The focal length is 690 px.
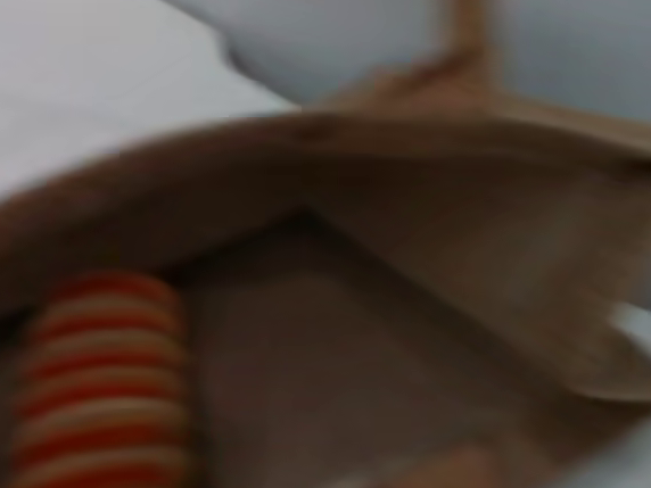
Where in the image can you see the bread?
(100, 394)

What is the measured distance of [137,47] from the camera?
0.51 m

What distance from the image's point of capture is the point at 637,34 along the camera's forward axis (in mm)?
308

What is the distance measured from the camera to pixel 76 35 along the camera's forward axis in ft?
1.70

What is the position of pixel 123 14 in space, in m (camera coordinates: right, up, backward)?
(-0.156, 0.178, -0.542)

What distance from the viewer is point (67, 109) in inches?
17.99

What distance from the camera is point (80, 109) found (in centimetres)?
45.7

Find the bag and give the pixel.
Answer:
(429, 348)

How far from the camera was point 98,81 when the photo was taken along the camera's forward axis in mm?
479

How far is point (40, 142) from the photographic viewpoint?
0.43 metres

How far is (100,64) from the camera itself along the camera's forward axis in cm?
49.3
